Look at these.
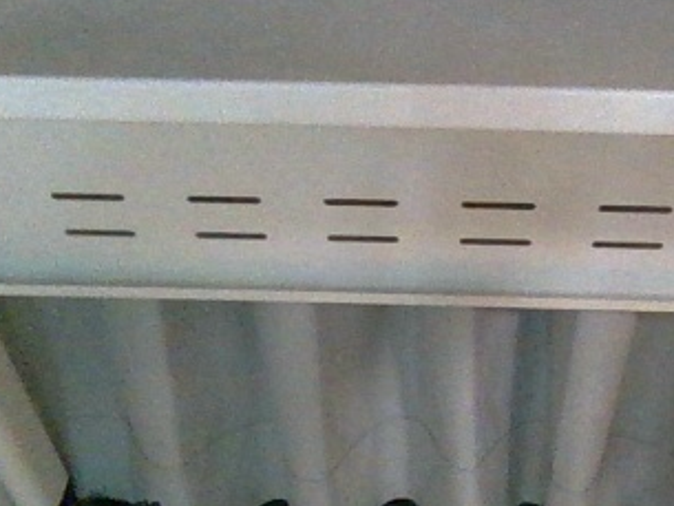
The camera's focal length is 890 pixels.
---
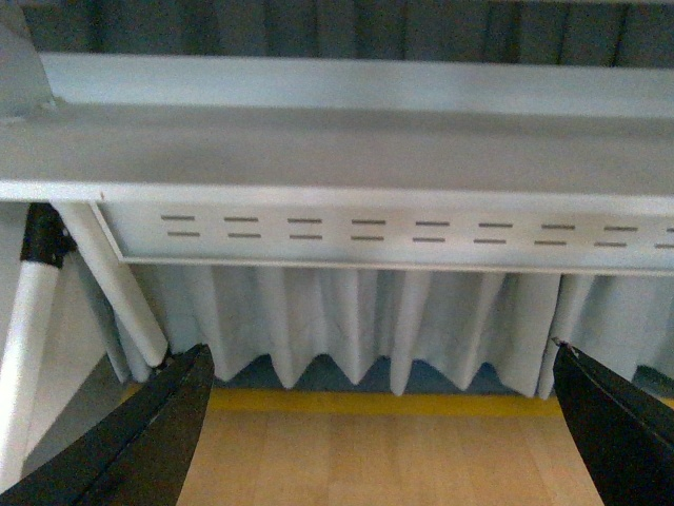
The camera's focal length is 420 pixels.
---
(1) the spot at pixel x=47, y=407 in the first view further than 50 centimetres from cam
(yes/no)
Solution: yes
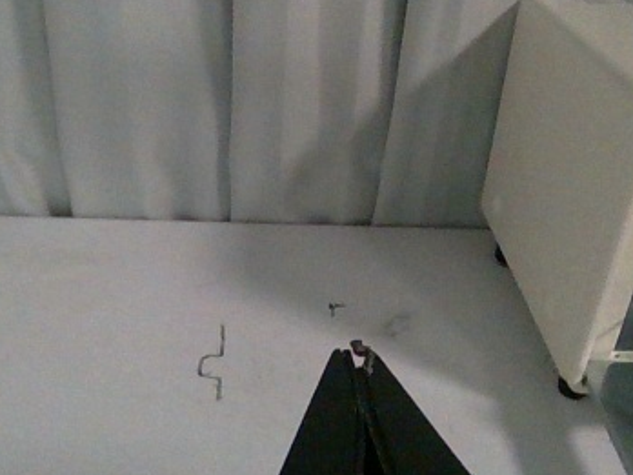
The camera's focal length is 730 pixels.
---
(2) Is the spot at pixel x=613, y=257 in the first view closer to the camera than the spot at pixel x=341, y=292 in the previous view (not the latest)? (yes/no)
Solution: yes
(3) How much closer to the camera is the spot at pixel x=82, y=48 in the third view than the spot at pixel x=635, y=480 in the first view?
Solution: 29.3 centimetres
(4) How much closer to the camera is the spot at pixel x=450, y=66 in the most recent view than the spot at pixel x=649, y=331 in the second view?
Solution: 23.5 centimetres
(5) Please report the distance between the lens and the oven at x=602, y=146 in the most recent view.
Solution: 37.6 centimetres
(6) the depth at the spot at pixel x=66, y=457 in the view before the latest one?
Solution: 6.5 centimetres
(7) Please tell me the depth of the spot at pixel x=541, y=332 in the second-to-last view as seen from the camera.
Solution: 69.1 centimetres
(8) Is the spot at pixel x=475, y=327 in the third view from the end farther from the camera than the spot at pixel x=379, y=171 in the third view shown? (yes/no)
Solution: yes
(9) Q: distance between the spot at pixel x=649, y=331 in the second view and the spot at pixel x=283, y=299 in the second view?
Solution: 65.2 centimetres
